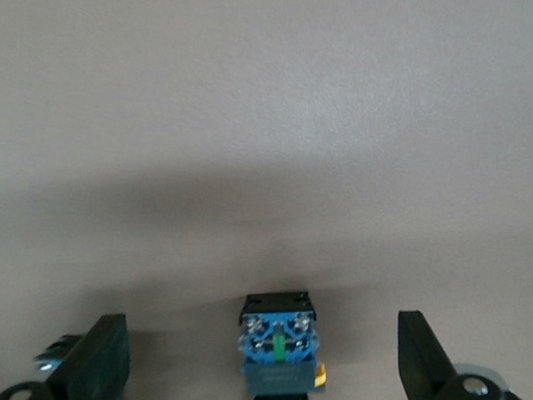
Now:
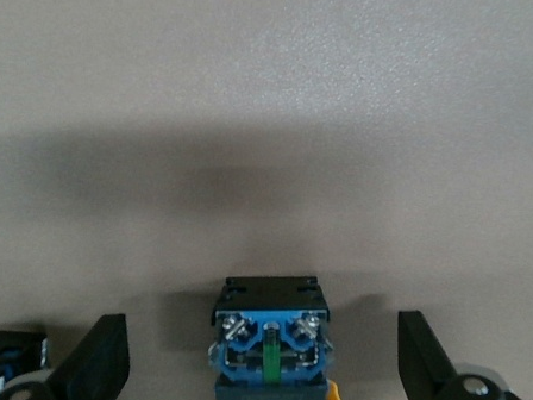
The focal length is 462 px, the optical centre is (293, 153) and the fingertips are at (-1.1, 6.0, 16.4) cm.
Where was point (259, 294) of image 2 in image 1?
[270, 303]
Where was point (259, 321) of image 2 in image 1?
[270, 320]
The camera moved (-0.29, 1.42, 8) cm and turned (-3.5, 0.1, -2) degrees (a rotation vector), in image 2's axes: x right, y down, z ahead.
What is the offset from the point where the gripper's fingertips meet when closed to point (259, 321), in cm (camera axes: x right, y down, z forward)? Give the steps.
Same point in image 1: (270, 320)
Lens distortion: small
Corrected for the turn = (270, 320) rotated by (3.5, -0.1, 2) degrees = (264, 288)
Shift in y = 288 - 321 = -33 px
Pixels from centre = 288 - 153 = 135 px
Depth = (focal length · move down - pixels from centre · move ahead) / shift = (462 · 1.42 - 135 · 8) / (-33) = (656.04 - 1080) / (-33) = -423.96 / (-33) = 12.8 cm
Right of the camera = (x - centre x) · depth / focal length = (259 - 293) · 12.8 / 462 = -0.9 cm
Down from the camera = (y - centre y) · depth / focal length = (321 - 153) · 12.8 / 462 = 4.7 cm
Offset = (right, down, depth) - fingertips = (-0.9, 4.7, 12.8) - (-1.1, 6.0, 16.4) = (0.2, -1.3, -3.6) cm
Between the fingers? maybe
